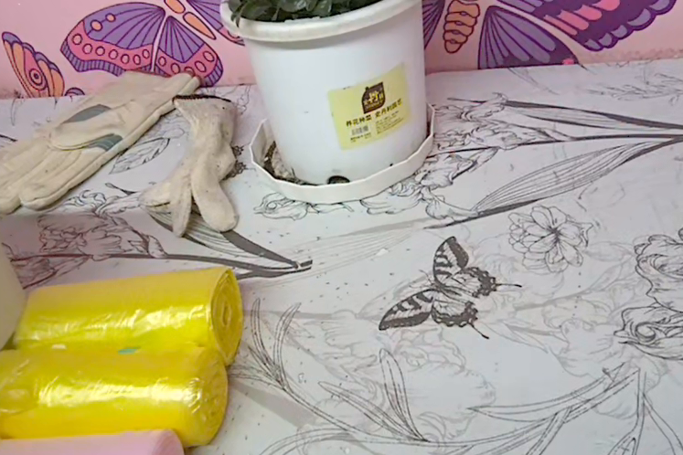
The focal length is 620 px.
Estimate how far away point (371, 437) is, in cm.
33.0
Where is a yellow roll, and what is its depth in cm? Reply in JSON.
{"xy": [94, 389], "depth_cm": 32.9}
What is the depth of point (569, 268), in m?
0.399
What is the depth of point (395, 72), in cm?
46.0
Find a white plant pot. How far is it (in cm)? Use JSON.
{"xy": [338, 69], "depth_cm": 44.2}
